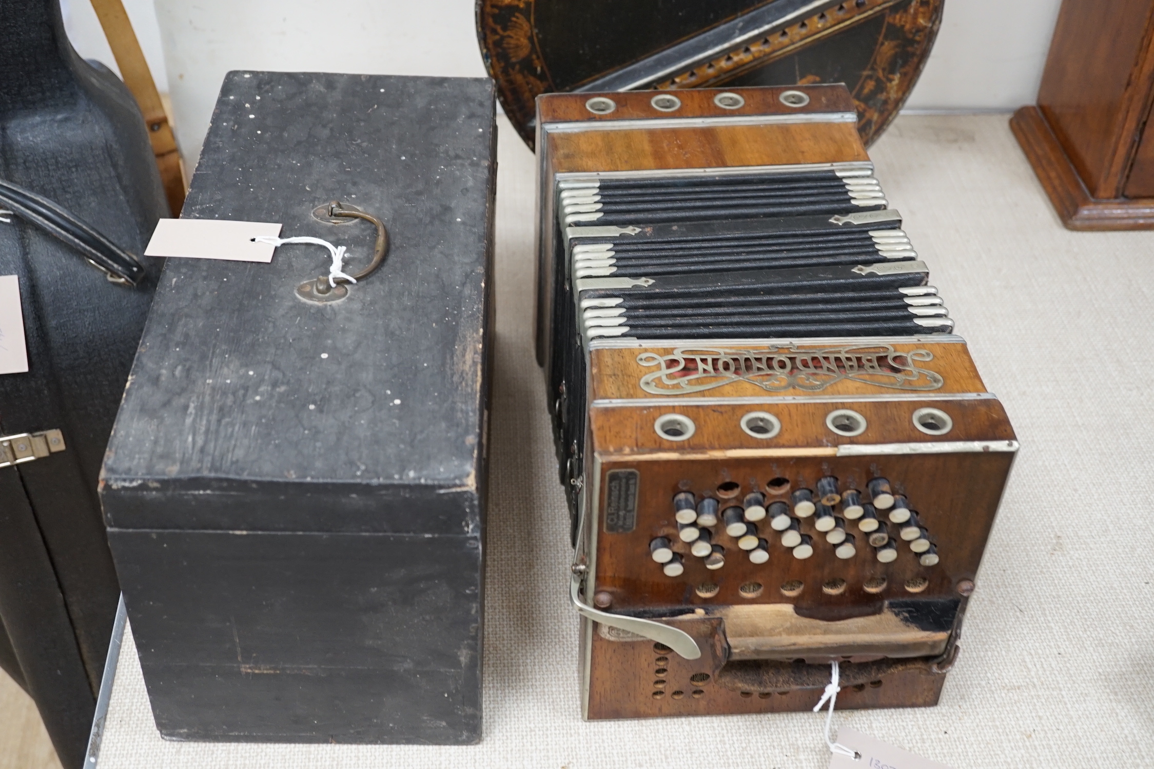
Please tell me how long the small white label located at (212,240) is. Use meters. Use a full sentence. -> Judging from the image, the small white label located at (212,240) is about 0.09 meters long.
Give the true size of the black wooden case located at (318,427) along its longest axis. Use meters. Use a full sentence. -> The length of the black wooden case located at (318,427) is about 0.43 meters.
How long is the maker's nameplate located at (787,368)? Use meters. Use a full sentence. -> The maximum extent of the maker's nameplate located at (787,368) is roughly 0.20 meters.
How wide is the wooden body of accordion, so I know how far to open the claw? Use meters. Use a full sentence. -> Side to side, the width of the wooden body of accordion is about 0.28 meters.
Let's figure out how wide the black wooden case located at (318,427) is. Use meters. Use a full sentence. -> The black wooden case located at (318,427) is approximately 0.23 meters in width.
Find the distance between the maker's nameplate located at (787,368) and the camera. Use meters. Use a full sentence. -> In this image, the depth of the maker's nameplate located at (787,368) is roughly 1.27 meters.
What's the as-the-crow-flies distance from the wooden body of accordion located at (754,408) to the brass carrying handle located at (340,281)? Use meters. Use a full sentence. -> From the wooden body of accordion located at (754,408) to the brass carrying handle located at (340,281) it is 0.29 meters.
